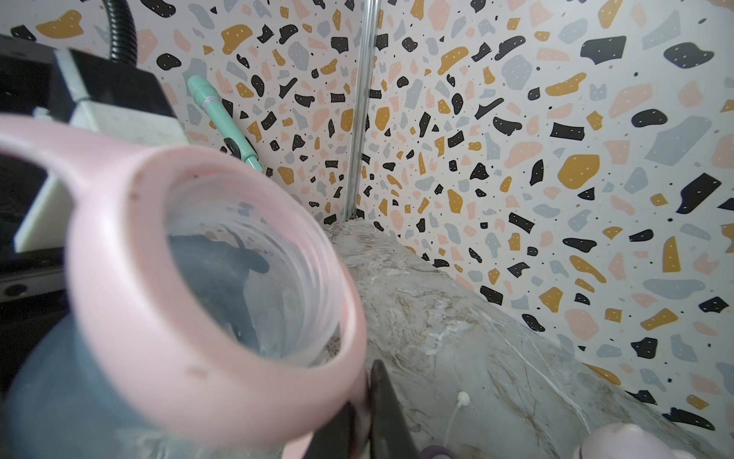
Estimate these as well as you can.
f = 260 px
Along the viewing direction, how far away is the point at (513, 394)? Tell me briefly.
From the viewpoint of this photo, the point at (513, 394) is 45 centimeters away.
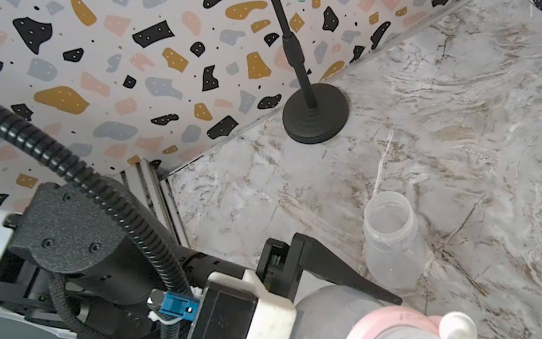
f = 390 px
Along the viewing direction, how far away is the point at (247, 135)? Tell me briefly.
From the viewpoint of this photo, the point at (247, 135) is 71 centimeters away.
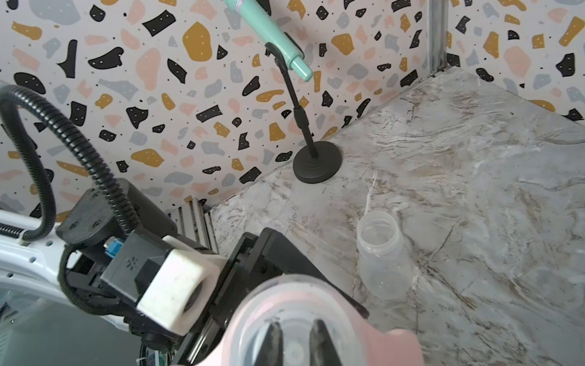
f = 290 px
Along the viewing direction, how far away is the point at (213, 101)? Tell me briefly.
From the viewpoint of this photo, the point at (213, 101) is 63 centimeters away.
